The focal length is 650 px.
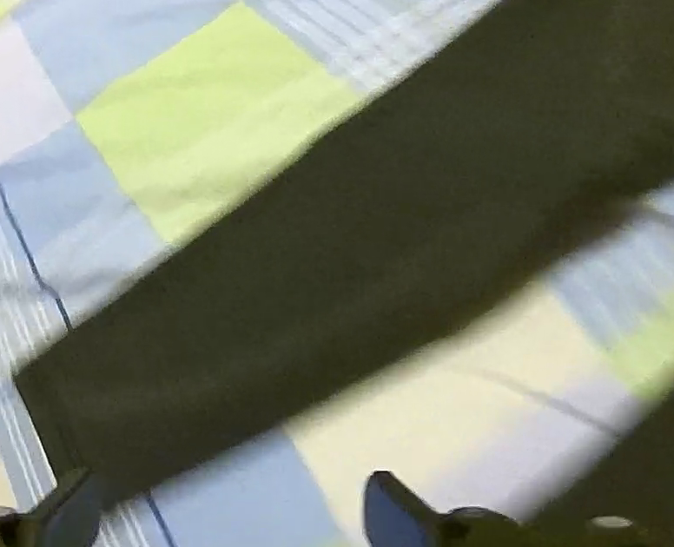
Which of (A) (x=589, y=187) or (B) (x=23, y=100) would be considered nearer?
(A) (x=589, y=187)

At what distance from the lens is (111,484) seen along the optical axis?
297 millimetres

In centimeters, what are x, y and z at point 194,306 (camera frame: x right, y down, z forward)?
(-7.2, 1.7, 32.3)

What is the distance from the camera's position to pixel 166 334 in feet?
1.049

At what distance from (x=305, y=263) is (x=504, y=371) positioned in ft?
0.360

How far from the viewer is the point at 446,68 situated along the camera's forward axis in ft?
1.173

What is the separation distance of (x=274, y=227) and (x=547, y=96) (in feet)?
0.545

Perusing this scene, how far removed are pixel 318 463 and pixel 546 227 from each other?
158 mm

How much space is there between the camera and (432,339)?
0.299 meters

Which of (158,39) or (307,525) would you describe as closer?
(307,525)

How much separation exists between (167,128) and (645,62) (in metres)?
0.293

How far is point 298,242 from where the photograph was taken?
327mm

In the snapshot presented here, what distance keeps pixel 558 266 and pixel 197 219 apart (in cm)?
19.4

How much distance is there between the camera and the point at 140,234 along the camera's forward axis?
0.358 m

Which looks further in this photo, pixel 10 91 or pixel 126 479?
pixel 10 91

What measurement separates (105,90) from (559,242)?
31.2 cm

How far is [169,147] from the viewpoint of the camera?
1.256 feet

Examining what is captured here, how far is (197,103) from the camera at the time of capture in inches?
15.47

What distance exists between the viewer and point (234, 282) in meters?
0.325

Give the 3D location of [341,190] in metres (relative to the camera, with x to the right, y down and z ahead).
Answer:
(0.003, -0.043, 0.335)

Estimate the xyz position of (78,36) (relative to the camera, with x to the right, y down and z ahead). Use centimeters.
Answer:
(-19.3, -18.9, 45.0)
